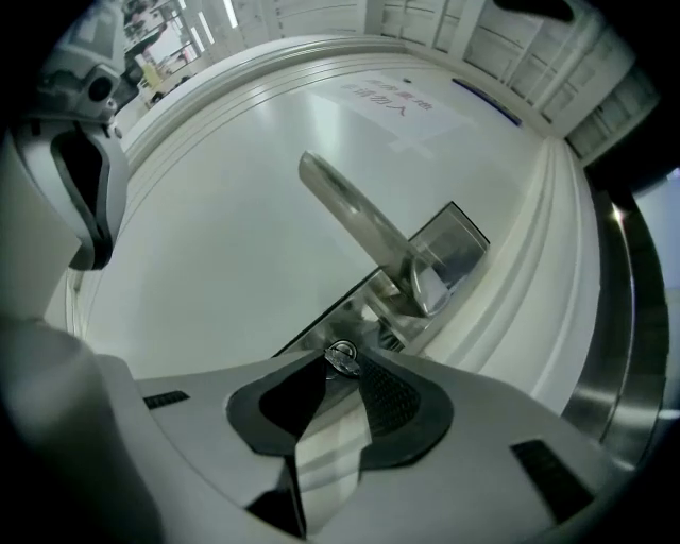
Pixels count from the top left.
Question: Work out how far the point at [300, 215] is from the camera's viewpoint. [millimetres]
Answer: approx. 164 millimetres

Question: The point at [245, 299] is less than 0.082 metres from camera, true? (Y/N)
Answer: N

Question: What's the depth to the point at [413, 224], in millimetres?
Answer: approx. 158 millimetres

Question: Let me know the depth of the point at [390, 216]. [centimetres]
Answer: approx. 16.1 centimetres

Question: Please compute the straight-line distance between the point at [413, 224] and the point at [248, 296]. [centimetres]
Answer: approx. 18.6 centimetres

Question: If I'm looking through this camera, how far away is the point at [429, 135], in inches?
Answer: approx. 7.5 inches

